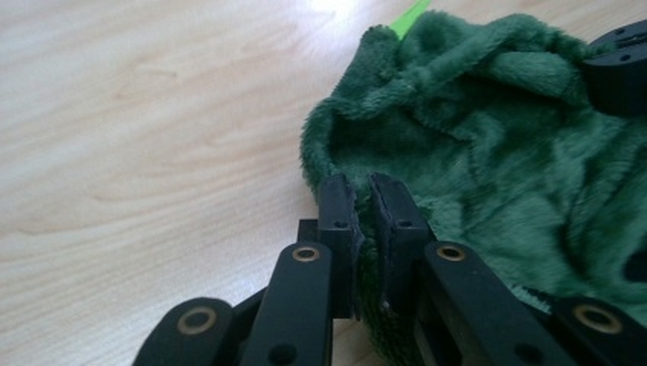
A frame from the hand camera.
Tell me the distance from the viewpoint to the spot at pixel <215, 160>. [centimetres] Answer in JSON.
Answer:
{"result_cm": 15.4}
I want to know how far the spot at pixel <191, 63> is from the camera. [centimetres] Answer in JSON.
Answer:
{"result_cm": 18.0}
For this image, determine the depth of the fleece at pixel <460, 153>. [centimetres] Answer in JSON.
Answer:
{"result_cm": 13.2}
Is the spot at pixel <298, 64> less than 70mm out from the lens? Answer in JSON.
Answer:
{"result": false}
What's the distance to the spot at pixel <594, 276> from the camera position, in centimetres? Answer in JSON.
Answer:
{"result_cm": 11.3}
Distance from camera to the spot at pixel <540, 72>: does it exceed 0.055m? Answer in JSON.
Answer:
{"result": true}
